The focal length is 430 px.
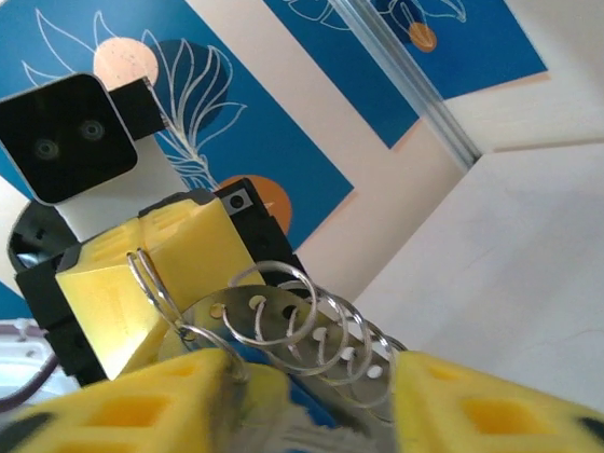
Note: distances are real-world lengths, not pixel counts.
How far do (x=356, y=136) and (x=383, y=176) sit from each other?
98mm

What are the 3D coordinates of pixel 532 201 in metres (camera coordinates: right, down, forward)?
(0.347, -0.038, 0.630)

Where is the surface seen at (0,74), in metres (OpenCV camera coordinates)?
(-0.463, -0.233, 0.646)

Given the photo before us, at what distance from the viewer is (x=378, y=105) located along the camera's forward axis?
0.84 meters

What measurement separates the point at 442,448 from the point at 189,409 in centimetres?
3.8

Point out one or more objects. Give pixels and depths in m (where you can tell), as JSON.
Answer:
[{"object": "keyring", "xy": [148, 282]}, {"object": "keys", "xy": [326, 441], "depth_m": 0.104}]

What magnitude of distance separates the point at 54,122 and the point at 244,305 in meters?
0.12

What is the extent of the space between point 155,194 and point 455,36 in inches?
26.12

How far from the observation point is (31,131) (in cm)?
15.5

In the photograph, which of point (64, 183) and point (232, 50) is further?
point (232, 50)

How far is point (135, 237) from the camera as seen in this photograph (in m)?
0.12

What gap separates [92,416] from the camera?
0.07m

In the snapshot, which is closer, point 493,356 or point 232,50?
point 493,356

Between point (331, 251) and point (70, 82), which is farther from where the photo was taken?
point (331, 251)

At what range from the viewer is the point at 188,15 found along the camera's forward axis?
71.9cm

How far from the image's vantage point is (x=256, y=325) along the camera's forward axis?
0.09 metres

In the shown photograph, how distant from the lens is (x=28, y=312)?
2.256 ft

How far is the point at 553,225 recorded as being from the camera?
55.9 cm
